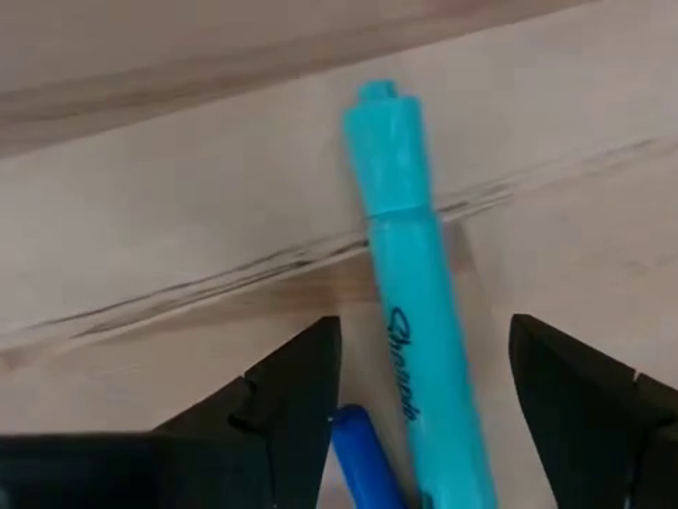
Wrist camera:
The teal marker near [414, 340] lies at a distance from pixel [530, 439] of about 51 millimetres.
The distance between the camera and the teal marker near [414, 340] comes out to 103 millimetres.
Pixel [530, 439] is at a depth of 121 millimetres.
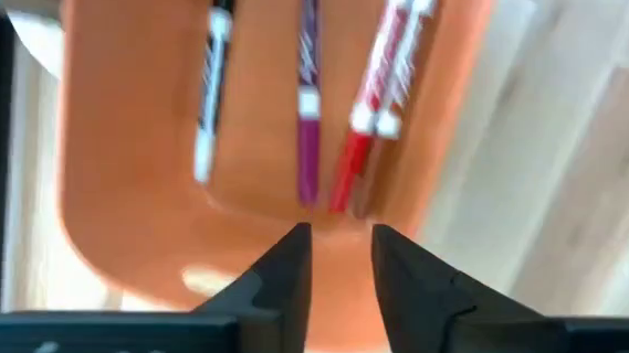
Pixel [237, 1] lies at a distance from pixel [303, 309] of about 163 millimetres.
The distance between the camera and the orange bin near [306, 145] comes out to 187 millimetres.
Pixel [56, 96] is at a depth of 217 millimetres.
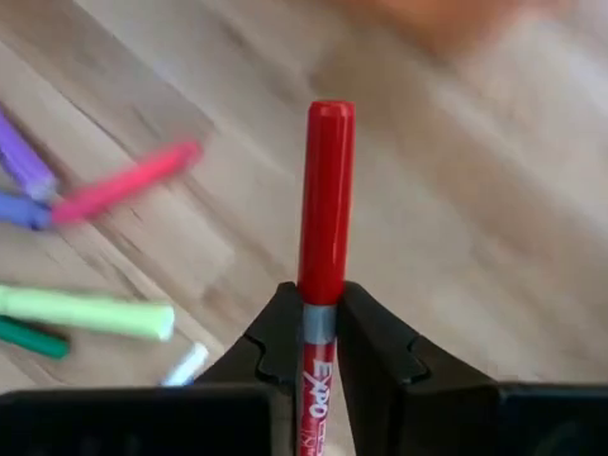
Pixel [217, 355] lies at a distance from pixel [94, 255] of about 89 millimetres.
The distance between the camera and the red marker near [326, 190] comes out to 89 millimetres.
Pixel [120, 171] is at a depth of 221 millimetres.
